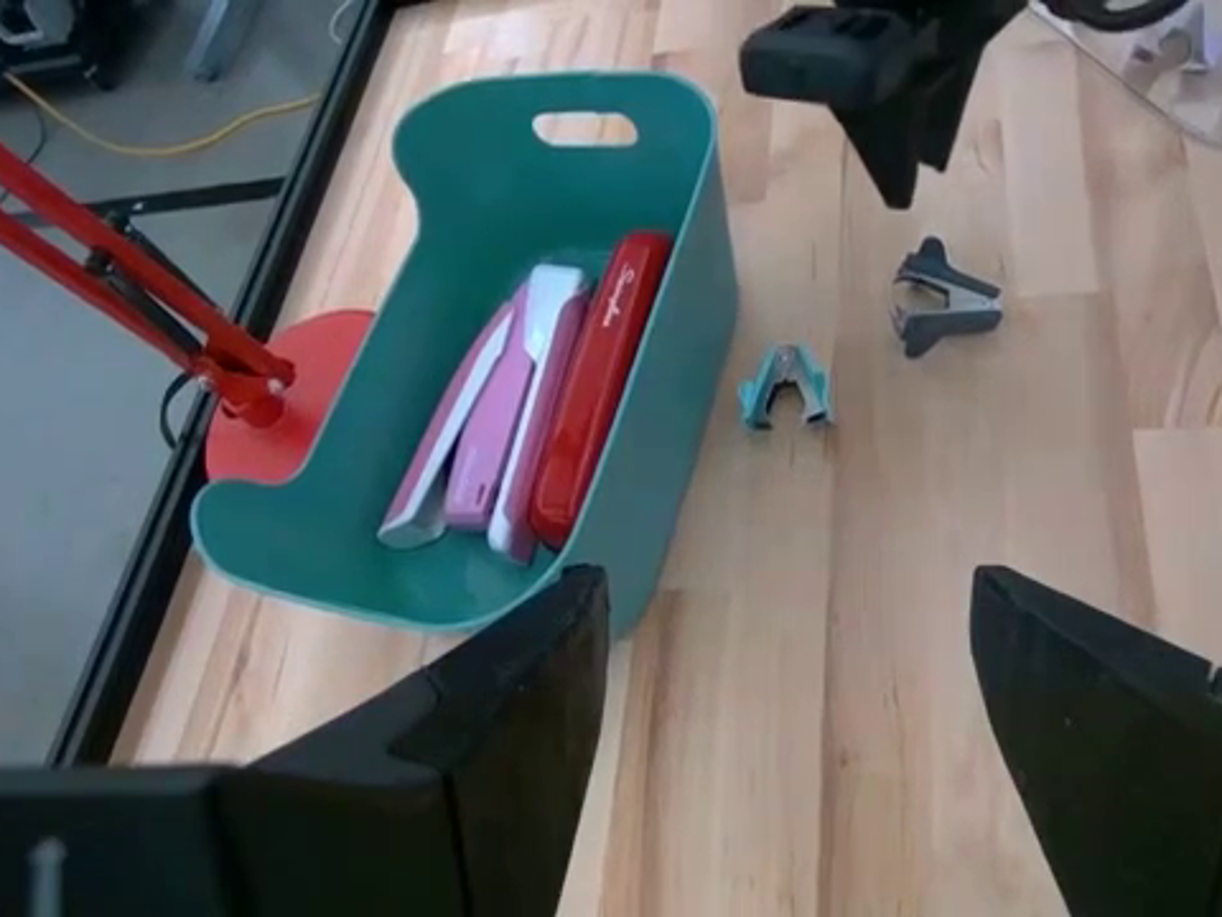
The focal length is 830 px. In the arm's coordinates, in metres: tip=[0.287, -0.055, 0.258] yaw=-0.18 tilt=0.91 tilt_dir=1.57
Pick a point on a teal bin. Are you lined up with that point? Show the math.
Teal bin: at (525, 202)
Going straight down, the gripper lands at: (900, 842)
Offset right in the picture ≈ -0.171 m
Offset up in the picture ≈ 0.333 m
Picture right, in the arm's axes = (cos(yaw), sin(yaw)) = (cos(-0.18), sin(-0.18)) = (0.984, -0.179)
Picture up, in the arm's axes = (-sin(yaw), cos(yaw)) = (0.179, 0.984)
Move = offset right * picture right + offset up * picture up = -0.171 * (0.984, -0.179) + 0.333 * (0.179, 0.984) = (-0.109, 0.358) m
New position = tip + move = (0.287, -0.055) + (-0.109, 0.358) = (0.178, 0.303) m
Distance to move = sqrt((-0.109)^2 + 0.358^2) = 0.374 m
Lined up (within 0.02 m)? 0.374 >= 0.02, so no
